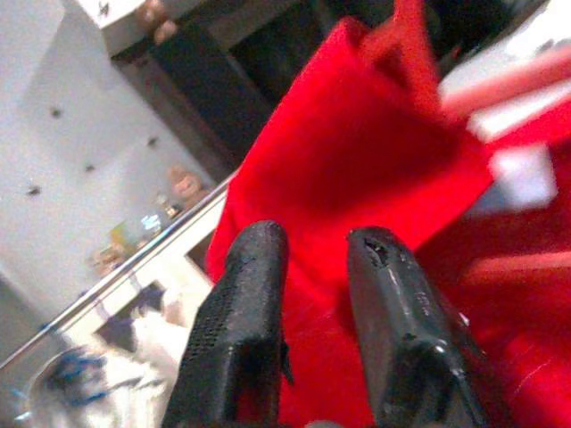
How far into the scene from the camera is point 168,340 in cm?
63.1

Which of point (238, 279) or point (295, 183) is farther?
point (295, 183)

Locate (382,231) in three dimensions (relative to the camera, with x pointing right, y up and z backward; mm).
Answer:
(24, -5, -90)

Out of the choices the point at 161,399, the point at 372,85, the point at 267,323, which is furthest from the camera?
the point at 161,399

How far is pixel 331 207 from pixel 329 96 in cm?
3.3

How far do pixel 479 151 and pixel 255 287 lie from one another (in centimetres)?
6.2

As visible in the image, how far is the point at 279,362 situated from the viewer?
0.062 m

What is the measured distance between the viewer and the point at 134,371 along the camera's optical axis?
0.596m

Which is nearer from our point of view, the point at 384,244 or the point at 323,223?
the point at 384,244

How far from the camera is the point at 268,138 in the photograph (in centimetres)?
11.9

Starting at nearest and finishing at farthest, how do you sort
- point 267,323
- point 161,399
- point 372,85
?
point 267,323
point 372,85
point 161,399

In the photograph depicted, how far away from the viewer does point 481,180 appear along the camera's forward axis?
86 millimetres

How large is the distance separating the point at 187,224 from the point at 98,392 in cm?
35.8

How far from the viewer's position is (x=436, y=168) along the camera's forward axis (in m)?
0.092

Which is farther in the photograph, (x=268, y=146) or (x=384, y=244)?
(x=268, y=146)

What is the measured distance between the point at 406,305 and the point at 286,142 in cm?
6.5

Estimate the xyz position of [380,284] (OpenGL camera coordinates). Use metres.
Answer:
(0.018, -0.014, -0.070)

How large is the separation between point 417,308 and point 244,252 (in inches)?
1.37

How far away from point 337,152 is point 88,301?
29.39 inches

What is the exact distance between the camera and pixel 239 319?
6.0 cm

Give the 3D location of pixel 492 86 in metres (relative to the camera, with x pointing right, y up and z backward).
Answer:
(0.046, 0.028, -0.080)

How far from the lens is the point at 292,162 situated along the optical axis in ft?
0.368

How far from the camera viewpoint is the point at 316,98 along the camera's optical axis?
0.100 m
